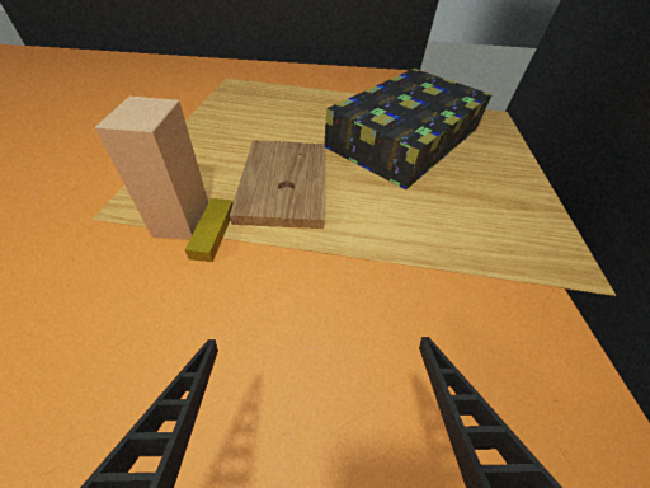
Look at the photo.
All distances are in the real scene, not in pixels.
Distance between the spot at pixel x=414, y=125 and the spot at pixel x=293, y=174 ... 6.4 inches
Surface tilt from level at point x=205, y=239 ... 0°
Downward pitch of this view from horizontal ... 48°
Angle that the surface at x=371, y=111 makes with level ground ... 0°
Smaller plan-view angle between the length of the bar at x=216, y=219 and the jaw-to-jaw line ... 84°
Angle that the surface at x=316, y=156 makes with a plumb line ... 90°
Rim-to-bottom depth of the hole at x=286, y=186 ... 0.3 inches
